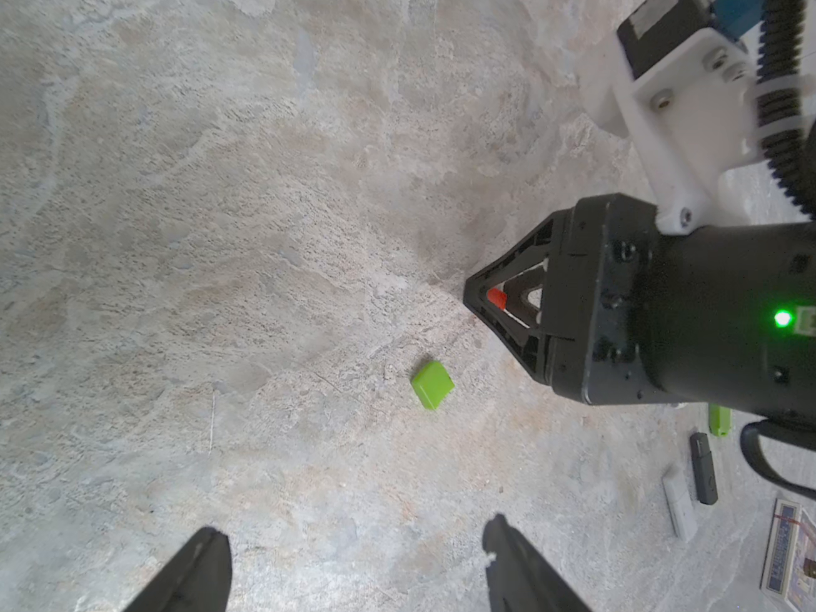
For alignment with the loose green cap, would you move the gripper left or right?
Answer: right
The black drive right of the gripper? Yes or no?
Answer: Yes.
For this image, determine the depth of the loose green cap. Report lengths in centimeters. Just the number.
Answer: 20.8
